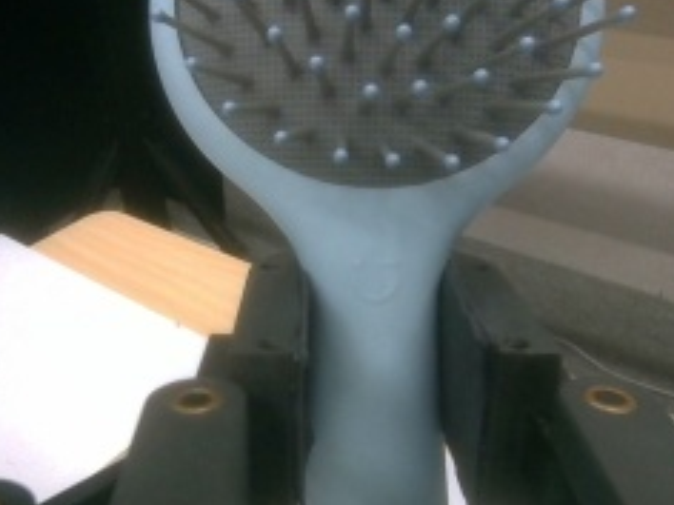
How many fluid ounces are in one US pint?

16 fluid ounces

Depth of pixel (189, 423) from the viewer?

6.6 cm.

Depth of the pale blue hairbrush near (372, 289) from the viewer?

9.2 cm.

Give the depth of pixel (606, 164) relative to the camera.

203.9 cm.

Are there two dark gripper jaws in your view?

Yes, there are two.

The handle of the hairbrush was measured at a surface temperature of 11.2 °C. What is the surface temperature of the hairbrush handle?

The handle's surface temperature is 11.2 °C.

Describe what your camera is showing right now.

A pale blue hairbrush with ball-tipped bristles is held upright between two dark gripper jaws, with a white surface and a light wooden one behind on the left.

